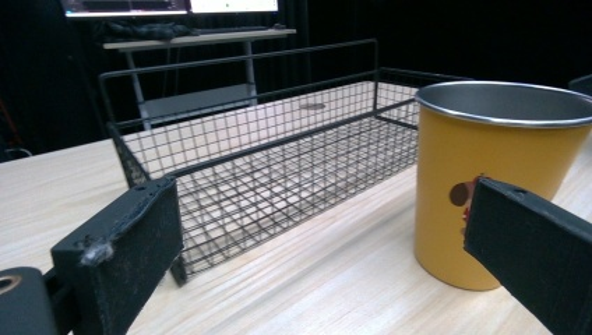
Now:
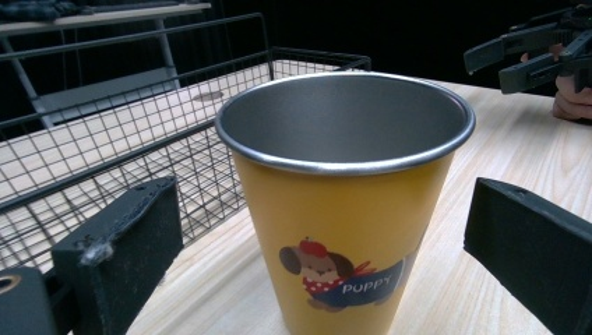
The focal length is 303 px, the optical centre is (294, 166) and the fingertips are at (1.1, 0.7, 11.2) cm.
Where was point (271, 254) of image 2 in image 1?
[438, 195]
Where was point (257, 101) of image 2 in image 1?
[431, 95]
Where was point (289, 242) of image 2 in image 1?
[462, 179]
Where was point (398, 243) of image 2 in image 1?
[542, 186]
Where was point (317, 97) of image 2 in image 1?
[472, 98]
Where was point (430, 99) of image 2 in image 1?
[565, 102]
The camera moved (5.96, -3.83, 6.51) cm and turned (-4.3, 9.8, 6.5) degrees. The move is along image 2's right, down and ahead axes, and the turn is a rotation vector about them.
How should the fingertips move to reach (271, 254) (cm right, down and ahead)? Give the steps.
Match in image 1: (438, 195)
Lens distortion: small
With the camera's turn undone = (438, 195) rotated by (4.3, -9.8, -6.5) degrees = (379, 158)
Disparity in x = 379 − 271 = 108 px
Pixels from centre = 379 − 294 = 85 px
Depth = (focal length × move right − pixels from centre × move ahead) ÷ disparity = (303 × 5.96 − 85 × 6.51) ÷ 108 = (1805.88 − 553.35) ÷ 108 = 1252.53 ÷ 108 = 11.6 cm
Right of the camera = (x − centre x) × depth ÷ focal length = (271 − 294) × 11.6 ÷ 303 = -0.9 cm
Down from the camera = (y − centre y) × depth ÷ focal length = (254 − 166) × 11.6 ÷ 303 = 3.4 cm
From the fingertips = (right, down, depth) − fingertips = (-0.9, 3.4, 11.6) − (1.1, 0.7, 11.2) = (-2.0, 2.7, 0.4) cm
Would the fingertips close on that exact spot? no
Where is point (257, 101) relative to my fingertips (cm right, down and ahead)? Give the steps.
Match in image 1: (431, 95)
Lens distortion: small
With the camera's turn undone = (431, 95) rotated by (4.3, -9.8, -6.5) degrees = (365, 64)
Disparity in x = 365 − 257 = 108 px
Pixels from centre = 365 − 294 = 71 px
Depth = (focal length × move right − pixels from centre × move ahead) ÷ disparity = (303 × 5.96 − 71 × 6.51) ÷ 108 = (1805.88 − 462.21) ÷ 108 = 1343.67 ÷ 108 = 12.4 cm
Right of the camera = (x − centre x) × depth ÷ focal length = (257 − 294) × 12.4 ÷ 303 = -1.5 cm
Down from the camera = (y − centre y) × depth ÷ focal length = (101 − 166) × 12.4 ÷ 303 = -2.7 cm
From the fingertips = (right, down, depth) − fingertips = (-1.5, -2.7, 12.4) − (1.1, 0.7, 11.2) = (-2.6, -3.4, 1.2) cm
Would the fingertips close on that exact spot? no
